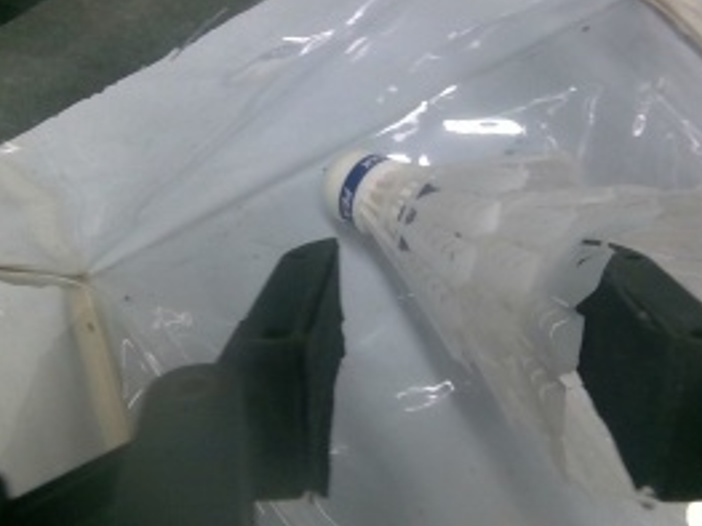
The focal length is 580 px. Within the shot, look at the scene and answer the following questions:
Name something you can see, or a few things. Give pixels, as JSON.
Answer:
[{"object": "clear plastic bag", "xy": [244, 100]}, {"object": "shuttlecock", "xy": [511, 241]}]

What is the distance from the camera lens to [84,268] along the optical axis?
22.2cm

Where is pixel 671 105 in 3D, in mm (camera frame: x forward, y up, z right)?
(190, 55, 111)

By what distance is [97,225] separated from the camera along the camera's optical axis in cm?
23.0

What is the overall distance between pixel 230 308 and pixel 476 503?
0.10m

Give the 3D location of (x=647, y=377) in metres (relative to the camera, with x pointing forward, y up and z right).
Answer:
(0.073, -0.015, 0.039)

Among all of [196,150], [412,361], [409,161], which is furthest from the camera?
[196,150]

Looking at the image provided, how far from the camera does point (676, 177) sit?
0.18 metres

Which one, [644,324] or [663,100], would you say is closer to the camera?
[644,324]

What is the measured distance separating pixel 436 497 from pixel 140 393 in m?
0.10

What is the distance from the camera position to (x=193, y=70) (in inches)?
9.69

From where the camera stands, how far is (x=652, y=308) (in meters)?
0.07

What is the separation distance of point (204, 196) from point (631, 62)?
165 mm

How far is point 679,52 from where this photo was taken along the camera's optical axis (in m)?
0.20

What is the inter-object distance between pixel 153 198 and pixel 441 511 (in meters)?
0.15

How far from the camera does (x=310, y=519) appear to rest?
0.572 ft

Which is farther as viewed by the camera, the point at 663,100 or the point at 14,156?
the point at 14,156

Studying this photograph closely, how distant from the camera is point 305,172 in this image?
0.711 feet
